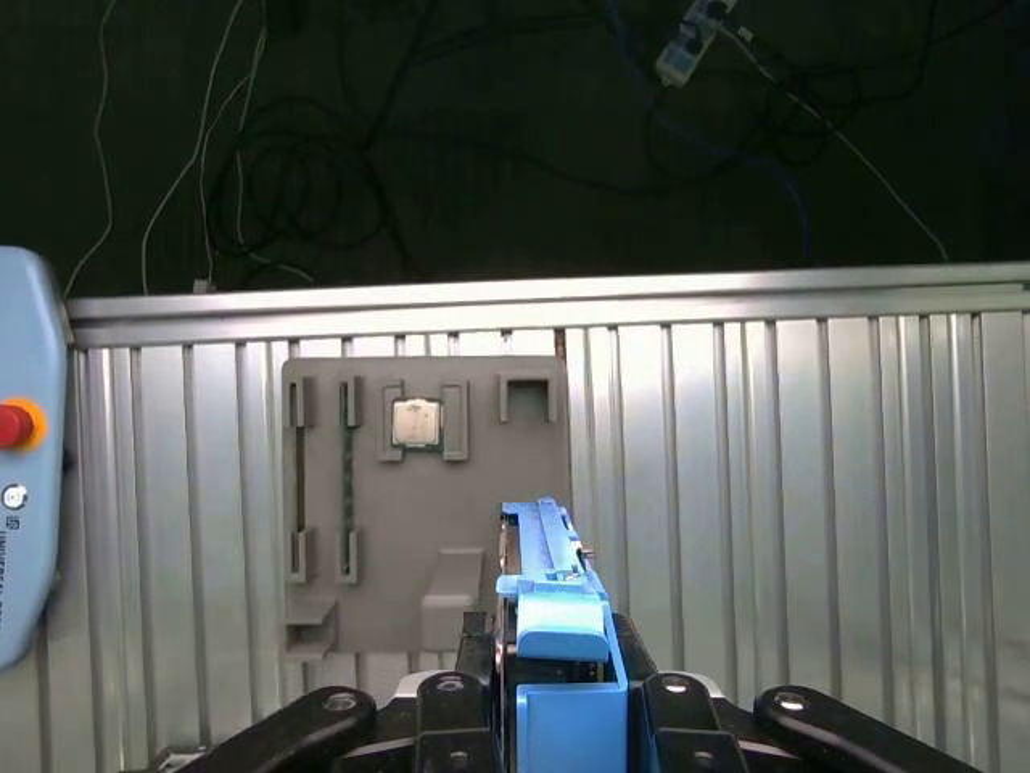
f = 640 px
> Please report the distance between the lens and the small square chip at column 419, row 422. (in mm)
456 mm
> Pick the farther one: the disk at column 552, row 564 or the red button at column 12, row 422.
The red button
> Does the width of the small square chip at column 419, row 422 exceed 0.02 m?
Yep
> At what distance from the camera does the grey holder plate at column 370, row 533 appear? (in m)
0.466 m
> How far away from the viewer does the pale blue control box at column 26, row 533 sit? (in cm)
43.8 cm
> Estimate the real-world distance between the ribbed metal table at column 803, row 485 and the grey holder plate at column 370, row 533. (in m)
0.327 m
